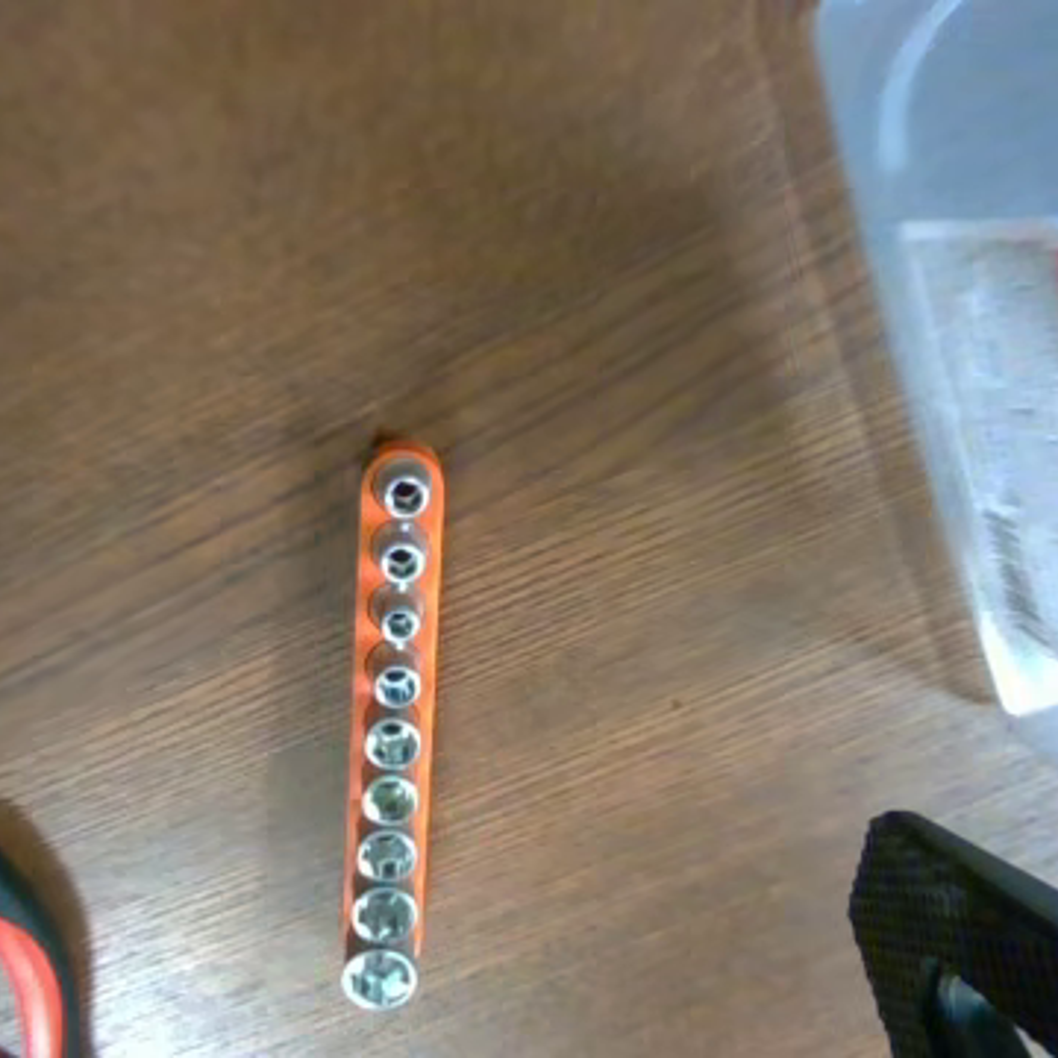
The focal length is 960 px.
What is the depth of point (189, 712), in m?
0.209
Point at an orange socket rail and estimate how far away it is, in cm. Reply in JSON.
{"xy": [404, 489], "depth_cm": 18.4}
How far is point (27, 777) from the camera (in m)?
0.213
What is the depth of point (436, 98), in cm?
17.7
